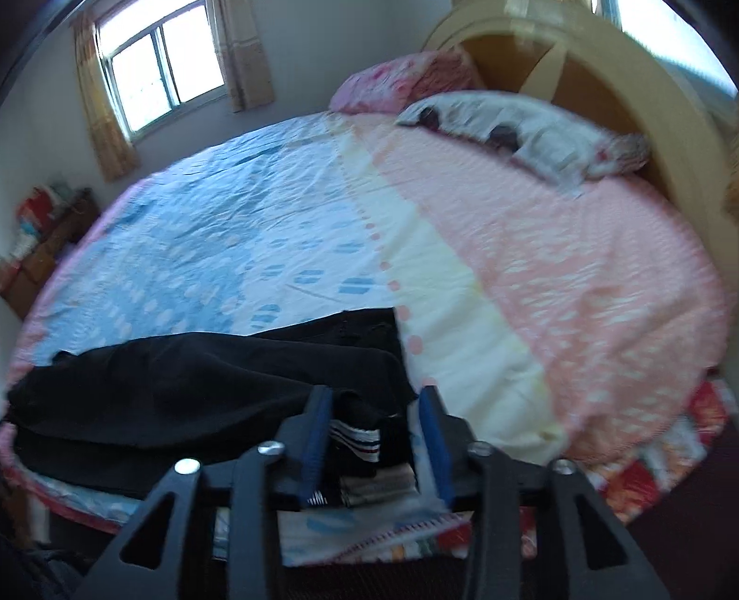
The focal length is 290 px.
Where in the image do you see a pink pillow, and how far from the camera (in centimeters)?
(398, 80), 83.0 centimeters

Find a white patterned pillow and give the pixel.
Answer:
(520, 122)

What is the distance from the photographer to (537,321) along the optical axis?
0.574ft

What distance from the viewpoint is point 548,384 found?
0.135 meters

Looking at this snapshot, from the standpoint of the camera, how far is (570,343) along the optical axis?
0.494 feet

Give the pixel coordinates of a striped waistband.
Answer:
[358,439]

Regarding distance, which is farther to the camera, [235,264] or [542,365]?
[235,264]

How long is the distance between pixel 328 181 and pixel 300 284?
1.035ft

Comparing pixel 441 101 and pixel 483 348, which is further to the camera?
pixel 441 101

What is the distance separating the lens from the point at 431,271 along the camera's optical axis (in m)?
0.243

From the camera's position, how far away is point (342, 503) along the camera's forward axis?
0.391ft

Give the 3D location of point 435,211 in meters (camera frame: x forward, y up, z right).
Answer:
(0.342, 0.112, 0.081)

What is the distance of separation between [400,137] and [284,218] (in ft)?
1.353

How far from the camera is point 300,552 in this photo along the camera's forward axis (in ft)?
0.389

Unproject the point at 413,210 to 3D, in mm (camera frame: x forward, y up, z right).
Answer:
(353, 114, 56)

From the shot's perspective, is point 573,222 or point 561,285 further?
point 573,222

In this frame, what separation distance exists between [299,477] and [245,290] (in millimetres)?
271

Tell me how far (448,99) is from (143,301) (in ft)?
2.622

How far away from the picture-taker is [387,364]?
15.7 centimetres

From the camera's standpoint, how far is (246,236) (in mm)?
420
